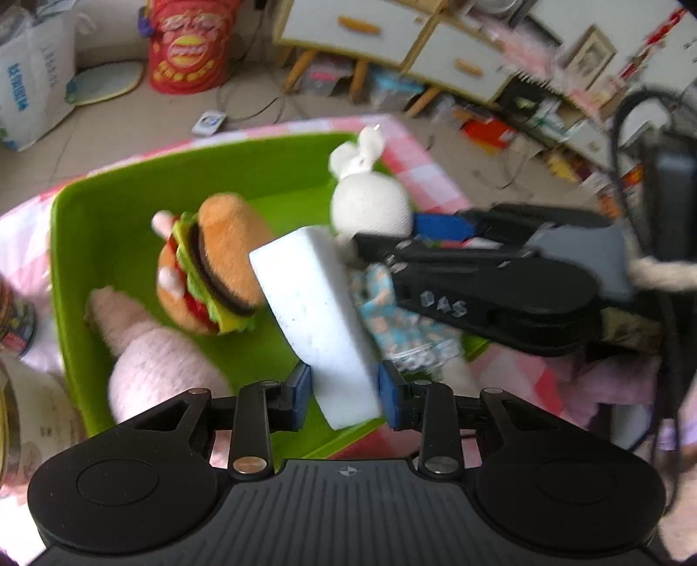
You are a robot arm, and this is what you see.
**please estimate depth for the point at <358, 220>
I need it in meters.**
I'd say 0.198 meters.

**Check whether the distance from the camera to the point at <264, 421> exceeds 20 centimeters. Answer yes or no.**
No.

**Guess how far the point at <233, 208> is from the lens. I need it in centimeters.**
It's about 16.3 centimeters away.

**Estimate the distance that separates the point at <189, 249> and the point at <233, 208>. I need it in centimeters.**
Close to 3.4 centimeters.

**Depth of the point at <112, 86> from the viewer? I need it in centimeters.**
That's 62.1 centimeters.

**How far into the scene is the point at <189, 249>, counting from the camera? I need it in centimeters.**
The camera is 14.7 centimeters from the point at <189, 249>.

